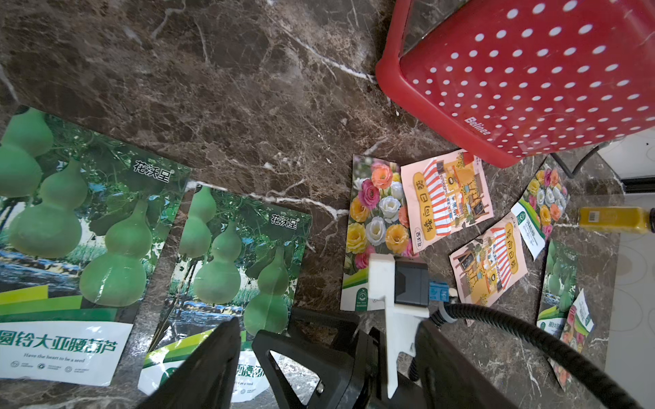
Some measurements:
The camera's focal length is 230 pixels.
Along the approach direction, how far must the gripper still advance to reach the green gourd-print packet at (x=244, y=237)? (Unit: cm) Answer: 12.4
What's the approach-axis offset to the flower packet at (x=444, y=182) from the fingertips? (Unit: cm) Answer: 25.1
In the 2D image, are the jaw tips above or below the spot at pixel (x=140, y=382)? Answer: above
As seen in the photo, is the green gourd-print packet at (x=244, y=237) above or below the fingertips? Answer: above
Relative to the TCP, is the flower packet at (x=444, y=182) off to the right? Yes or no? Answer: yes
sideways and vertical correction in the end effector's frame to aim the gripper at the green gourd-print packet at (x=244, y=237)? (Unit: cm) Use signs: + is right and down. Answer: (-7.8, 4.0)
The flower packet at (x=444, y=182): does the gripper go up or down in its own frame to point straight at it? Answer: down
